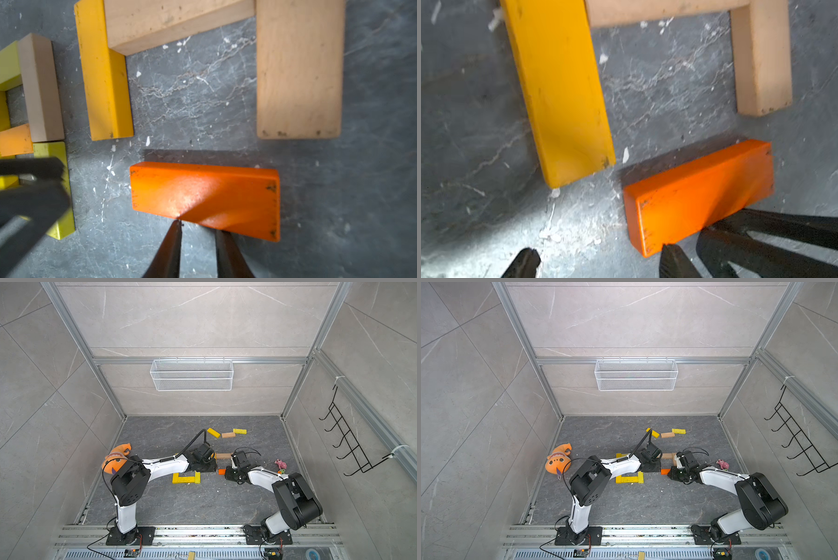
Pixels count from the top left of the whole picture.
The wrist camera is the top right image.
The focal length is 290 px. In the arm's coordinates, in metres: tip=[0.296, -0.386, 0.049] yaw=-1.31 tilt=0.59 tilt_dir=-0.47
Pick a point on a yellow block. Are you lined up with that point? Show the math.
Yellow block: at (551, 53)
Spot straight below the gripper: (566, 224)
Offset right in the image: about -0.011 m
Offset up in the image: about 0.069 m
Image right, in the arm's axes = (cos(yaw), sin(yaw)) = (cos(-1.31), sin(-1.31)) = (0.258, -0.966)
Image up, in the arm's axes = (-sin(yaw), cos(yaw)) = (0.966, 0.258)
Move = offset right * image right + offset up * image up = -0.011 * (0.258, -0.966) + 0.069 * (0.966, 0.258) = (0.064, 0.028) m
Goal = tip + move = (0.296, -0.386) + (0.064, 0.028) = (0.360, -0.358) m
Length of the move = sqrt(0.064^2 + 0.028^2) = 0.070 m
Lined up (within 0.02 m)? 0.070 >= 0.02, so no
